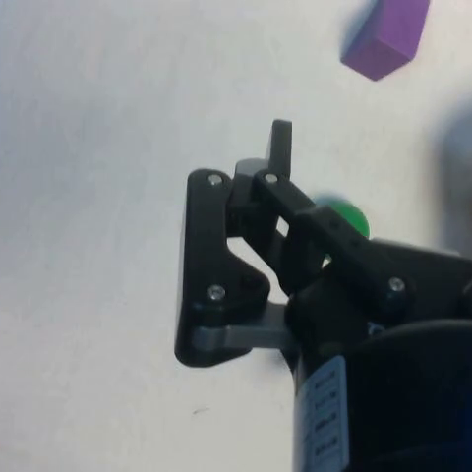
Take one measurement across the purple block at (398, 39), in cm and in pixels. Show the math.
Real span ≈ 3.4 cm
Edge pixels: (367, 20), (416, 50)
Span in pixels = sqrt((416 - 367)^2 + (50 - 20)^2) = 57 px
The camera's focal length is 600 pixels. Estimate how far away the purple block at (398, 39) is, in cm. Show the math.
Depth = focal length * real span / span in pixels = 600 * 3.4 / 57 = 35.8 cm
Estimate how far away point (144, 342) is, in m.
0.501
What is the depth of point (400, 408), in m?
0.106
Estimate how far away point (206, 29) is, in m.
0.347
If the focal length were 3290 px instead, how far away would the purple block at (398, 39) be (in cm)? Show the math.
Depth = focal length * real span / span in pixels = 3290 * 3.4 / 57 = 196.2 cm
